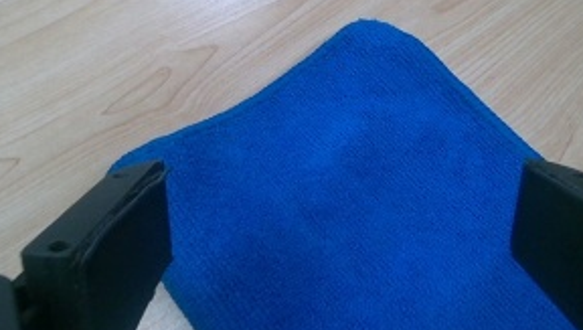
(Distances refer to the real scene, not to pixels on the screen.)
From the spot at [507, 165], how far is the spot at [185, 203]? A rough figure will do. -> 5 inches
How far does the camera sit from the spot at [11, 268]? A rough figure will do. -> 6 inches
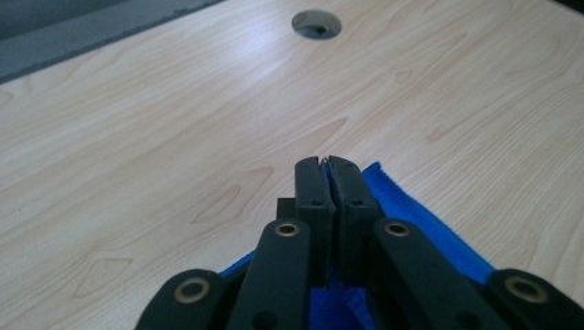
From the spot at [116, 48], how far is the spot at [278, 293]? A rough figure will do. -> 11 inches
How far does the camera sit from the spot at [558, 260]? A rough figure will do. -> 7 inches
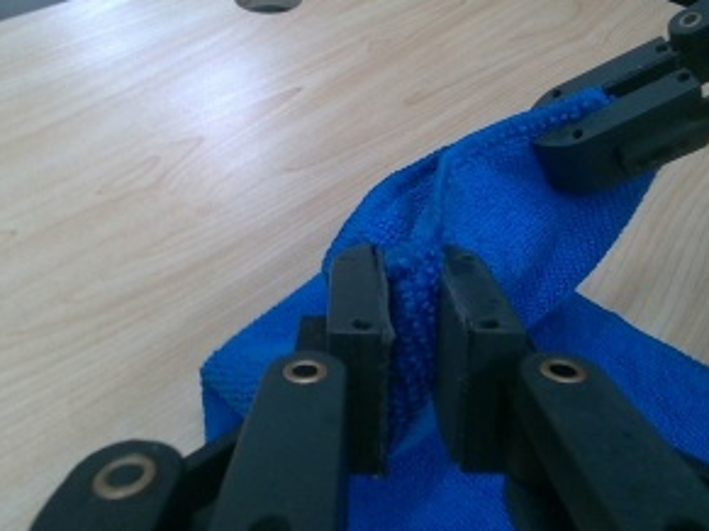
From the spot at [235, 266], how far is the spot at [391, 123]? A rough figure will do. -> 5 inches
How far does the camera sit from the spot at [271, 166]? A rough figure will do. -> 11 inches
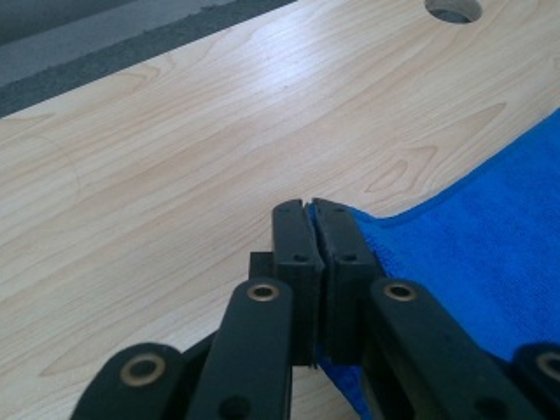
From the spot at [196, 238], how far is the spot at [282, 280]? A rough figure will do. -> 5 inches
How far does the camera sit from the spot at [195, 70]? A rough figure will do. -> 11 inches
